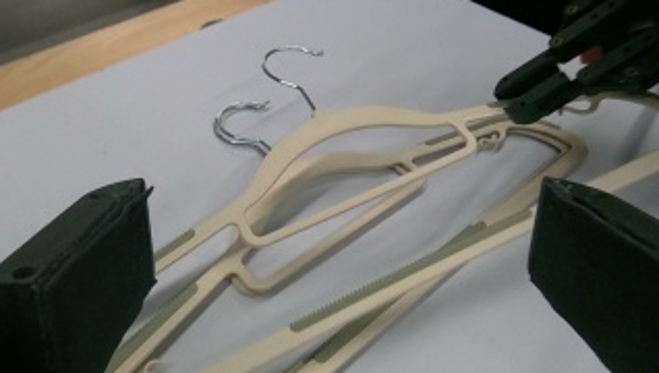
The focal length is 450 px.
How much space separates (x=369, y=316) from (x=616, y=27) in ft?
0.74

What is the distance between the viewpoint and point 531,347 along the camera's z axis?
265 millimetres

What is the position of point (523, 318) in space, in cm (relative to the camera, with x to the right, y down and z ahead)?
(11.4, 7.8, 27.7)

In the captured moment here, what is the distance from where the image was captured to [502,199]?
0.34 meters

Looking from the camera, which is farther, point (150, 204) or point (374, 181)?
point (374, 181)

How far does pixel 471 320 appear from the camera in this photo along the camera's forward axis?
272 millimetres

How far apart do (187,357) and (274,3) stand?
390 mm

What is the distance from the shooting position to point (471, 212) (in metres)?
0.33

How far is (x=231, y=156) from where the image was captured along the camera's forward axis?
335 millimetres

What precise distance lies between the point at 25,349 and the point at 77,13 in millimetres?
1813

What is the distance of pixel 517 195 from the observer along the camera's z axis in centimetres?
34.0

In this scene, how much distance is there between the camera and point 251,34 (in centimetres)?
44.6

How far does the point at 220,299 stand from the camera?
26.1 cm

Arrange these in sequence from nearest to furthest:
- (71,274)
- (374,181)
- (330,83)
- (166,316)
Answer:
1. (71,274)
2. (166,316)
3. (374,181)
4. (330,83)

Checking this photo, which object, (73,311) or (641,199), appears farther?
(641,199)

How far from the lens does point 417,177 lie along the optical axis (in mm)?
327

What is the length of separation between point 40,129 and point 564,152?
1.365ft

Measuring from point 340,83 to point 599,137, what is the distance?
0.22m

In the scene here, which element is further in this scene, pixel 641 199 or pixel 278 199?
pixel 641 199

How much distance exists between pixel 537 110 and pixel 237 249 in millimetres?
207

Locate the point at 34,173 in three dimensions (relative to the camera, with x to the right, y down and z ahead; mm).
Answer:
(-210, -10, 304)

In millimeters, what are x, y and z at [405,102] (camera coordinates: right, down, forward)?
(66, -74, 400)

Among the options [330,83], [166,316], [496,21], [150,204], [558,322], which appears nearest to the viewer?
[166,316]
